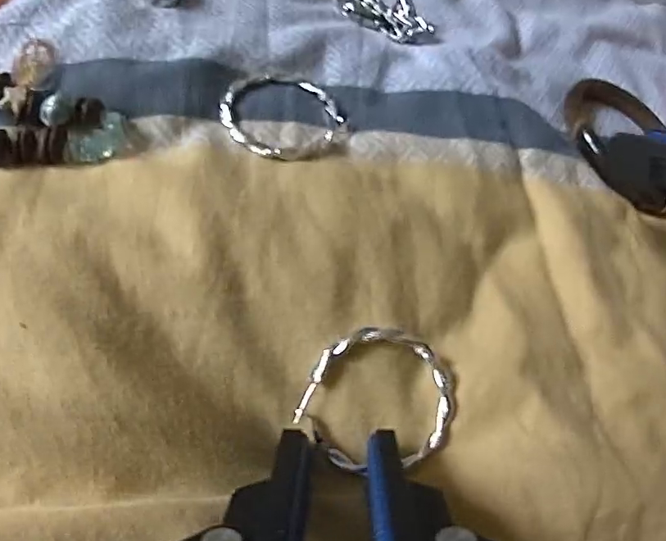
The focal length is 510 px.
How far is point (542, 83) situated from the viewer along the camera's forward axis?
0.213 meters

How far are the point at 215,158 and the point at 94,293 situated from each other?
5.4 centimetres

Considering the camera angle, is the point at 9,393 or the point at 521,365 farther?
the point at 521,365

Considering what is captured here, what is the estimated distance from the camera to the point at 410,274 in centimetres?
14.2

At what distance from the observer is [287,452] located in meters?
0.099

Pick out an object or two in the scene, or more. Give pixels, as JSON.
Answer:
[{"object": "twisted silver hoop earring", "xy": [432, 385]}, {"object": "beaded bracelet", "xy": [19, 121]}, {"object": "silver chain", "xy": [382, 11]}]

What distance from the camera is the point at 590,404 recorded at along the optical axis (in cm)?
13.6

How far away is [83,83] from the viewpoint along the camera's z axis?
14.1 cm

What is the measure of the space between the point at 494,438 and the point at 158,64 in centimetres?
15.3

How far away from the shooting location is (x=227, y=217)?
5.12 inches

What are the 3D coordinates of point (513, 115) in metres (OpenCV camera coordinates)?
(0.073, -0.065, 0.191)

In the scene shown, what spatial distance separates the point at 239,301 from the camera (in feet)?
0.391

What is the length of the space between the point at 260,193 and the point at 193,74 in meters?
0.054

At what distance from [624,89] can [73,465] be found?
0.969ft

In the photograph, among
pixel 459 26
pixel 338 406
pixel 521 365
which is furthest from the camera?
pixel 459 26

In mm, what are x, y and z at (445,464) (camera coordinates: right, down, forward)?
(27, 46, 113)

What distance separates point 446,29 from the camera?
0.215 metres

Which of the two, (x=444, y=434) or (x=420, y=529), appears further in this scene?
(x=444, y=434)
